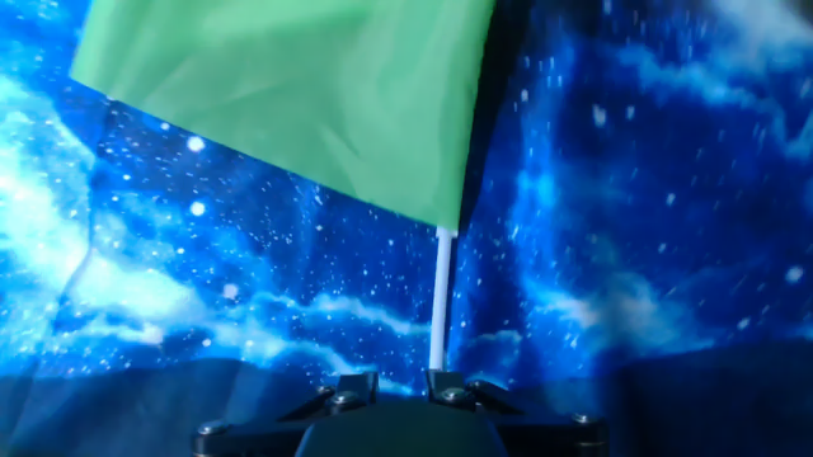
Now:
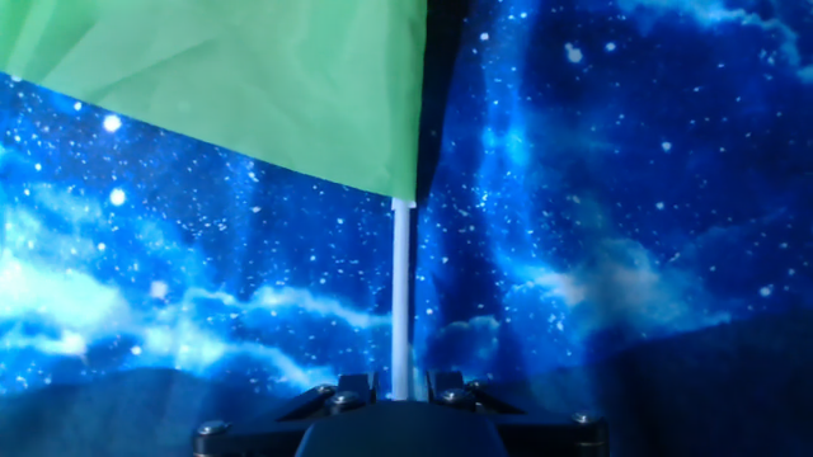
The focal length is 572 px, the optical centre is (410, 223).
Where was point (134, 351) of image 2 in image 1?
[204, 343]
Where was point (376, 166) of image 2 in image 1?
[424, 198]
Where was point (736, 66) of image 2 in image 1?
[734, 136]
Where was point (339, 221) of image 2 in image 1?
[390, 243]
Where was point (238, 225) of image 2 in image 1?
[302, 240]
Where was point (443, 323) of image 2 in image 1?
[475, 334]
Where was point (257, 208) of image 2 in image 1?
[320, 227]
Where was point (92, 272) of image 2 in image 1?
[171, 272]
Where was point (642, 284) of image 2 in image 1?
[642, 312]
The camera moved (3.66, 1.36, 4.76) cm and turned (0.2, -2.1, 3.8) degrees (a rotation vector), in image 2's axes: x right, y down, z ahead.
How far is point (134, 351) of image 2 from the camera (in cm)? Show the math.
In image 1: (204, 343)
Lens distortion: small
With the camera's turn undone = (204, 343) rotated by (-0.2, 2.1, -3.8) degrees = (236, 356)
Disparity in x = 236 - 134 = 102 px
Pixels from centre = 236 - 410 = -174 px
Depth = (focal length * move right - pixels from centre * move ahead) / disparity = (572 * 3.66 - (-174) * 4.76) / 102 = (2093.52 - (-828.24)) / 102 = 2921.76 / 102 = 28.6 cm
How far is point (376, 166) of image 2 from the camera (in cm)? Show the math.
In image 1: (424, 198)
Lens distortion: small
With the camera's turn undone = (424, 198) rotated by (-0.2, 2.1, -3.8) degrees = (443, 198)
Disparity in x = 443 - 376 = 67 px
Pixels from centre = 443 - 410 = 33 px
Depth = (focal length * move right - pixels from centre * move ahead) / disparity = (572 * 3.66 - 33 * 4.76) / 67 = (2093.52 - 157.08) / 67 = 1936.44 / 67 = 28.9 cm
